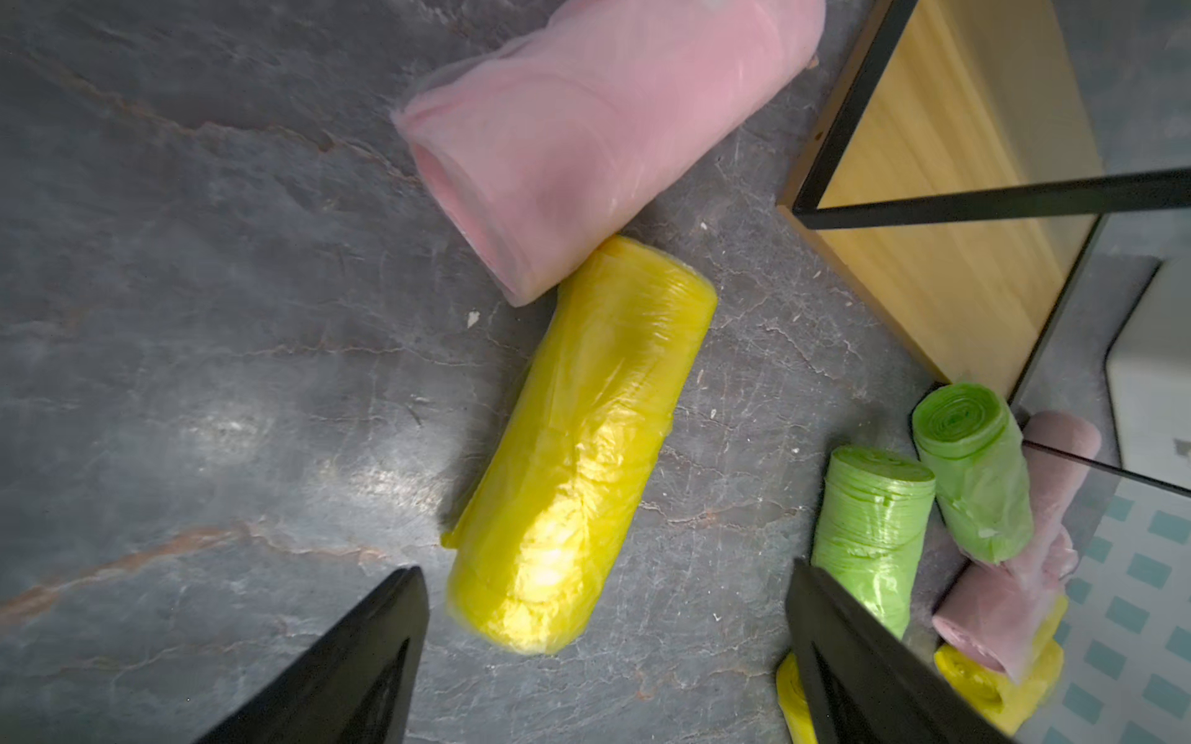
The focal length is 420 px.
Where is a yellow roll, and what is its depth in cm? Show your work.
Pixel: (580, 451)
Endpoints: (486, 638), (665, 253)
Size in pixels = sqrt((665 - 486)^2 + (638 - 253)^2) = 425 px
Physical size ≈ 12.9 cm
Depth = focal length * physical size / size in pixels = 420 * 12.9 / 425 = 12.7 cm
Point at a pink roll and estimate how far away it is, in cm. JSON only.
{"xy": [600, 128], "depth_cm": 11.1}
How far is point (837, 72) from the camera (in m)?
0.202
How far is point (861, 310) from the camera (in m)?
0.245
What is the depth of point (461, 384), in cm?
15.6
